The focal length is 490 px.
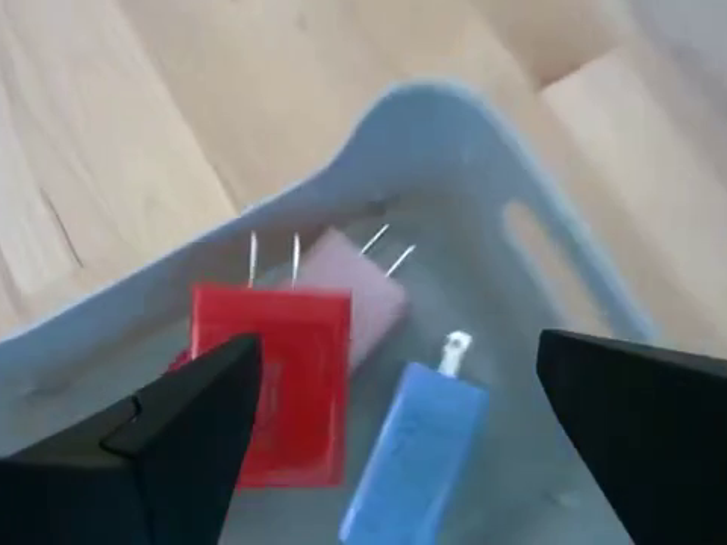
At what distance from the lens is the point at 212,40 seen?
0.743 feet

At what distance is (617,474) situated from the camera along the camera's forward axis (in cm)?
8.2

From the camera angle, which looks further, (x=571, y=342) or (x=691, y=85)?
(x=691, y=85)

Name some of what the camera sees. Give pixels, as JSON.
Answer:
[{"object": "clear tray", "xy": [485, 137]}]

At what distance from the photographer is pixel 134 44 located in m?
0.226

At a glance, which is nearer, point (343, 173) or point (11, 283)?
point (343, 173)

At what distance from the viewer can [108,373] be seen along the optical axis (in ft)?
0.644

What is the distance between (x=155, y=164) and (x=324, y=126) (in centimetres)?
7.6

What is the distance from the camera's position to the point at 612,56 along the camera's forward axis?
0.223 meters

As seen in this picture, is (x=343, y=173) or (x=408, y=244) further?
(x=408, y=244)

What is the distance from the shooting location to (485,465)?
18.8cm

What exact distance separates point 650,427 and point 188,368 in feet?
0.243

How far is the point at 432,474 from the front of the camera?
0.475 ft

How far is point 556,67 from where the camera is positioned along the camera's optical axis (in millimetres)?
222

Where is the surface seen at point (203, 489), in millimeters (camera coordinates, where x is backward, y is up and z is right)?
(-77, -34, -25)

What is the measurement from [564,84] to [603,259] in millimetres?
82

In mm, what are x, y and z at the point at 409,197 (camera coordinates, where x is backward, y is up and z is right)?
(-207, 31, 19)

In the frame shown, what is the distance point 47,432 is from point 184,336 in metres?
0.064
